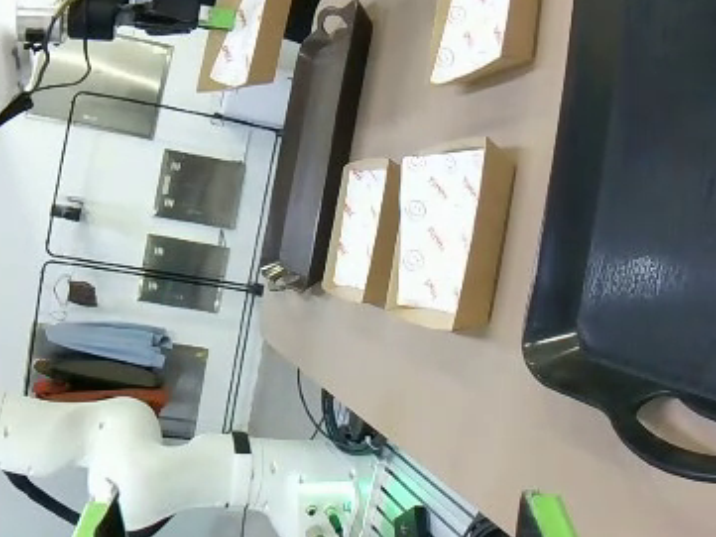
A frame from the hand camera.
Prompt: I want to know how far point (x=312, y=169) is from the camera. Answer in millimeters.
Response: It's 1016 millimeters away.

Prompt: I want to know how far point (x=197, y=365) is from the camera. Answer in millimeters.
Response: It's 4355 millimeters away.

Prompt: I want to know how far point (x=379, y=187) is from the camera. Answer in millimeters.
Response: It's 722 millimeters away.

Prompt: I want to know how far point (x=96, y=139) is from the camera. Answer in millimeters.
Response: It's 4089 millimeters away.

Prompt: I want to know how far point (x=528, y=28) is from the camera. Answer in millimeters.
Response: It's 512 millimeters away.

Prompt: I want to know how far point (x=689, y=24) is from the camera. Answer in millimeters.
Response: It's 351 millimeters away.

